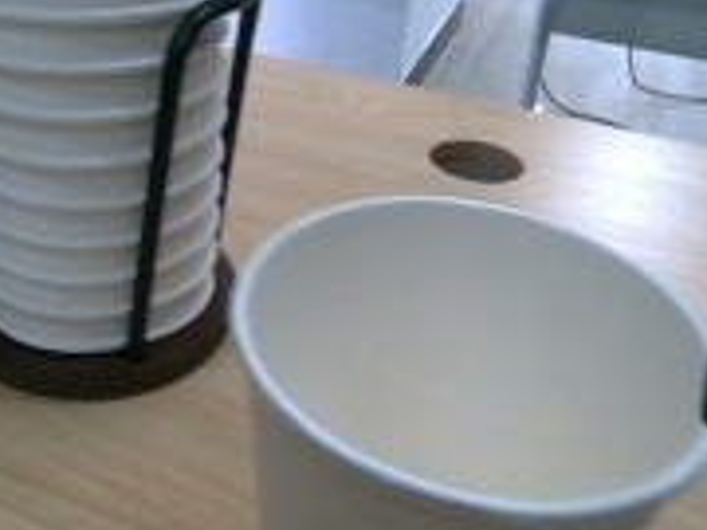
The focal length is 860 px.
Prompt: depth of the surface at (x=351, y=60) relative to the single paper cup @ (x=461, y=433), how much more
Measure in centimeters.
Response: The depth gap between the single paper cup @ (x=461, y=433) and the farther surface at (x=351, y=60) is 169.7cm.

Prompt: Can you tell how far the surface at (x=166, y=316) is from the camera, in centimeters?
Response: The distance between the lens and the surface at (x=166, y=316) is 28.8cm.

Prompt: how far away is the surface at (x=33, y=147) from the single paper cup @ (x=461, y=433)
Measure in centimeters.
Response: The single paper cup @ (x=461, y=433) and the surface at (x=33, y=147) sit about 14.3cm from each other.

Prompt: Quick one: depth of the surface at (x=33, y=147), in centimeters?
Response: The distance between the lens and the surface at (x=33, y=147) is 24.0cm.

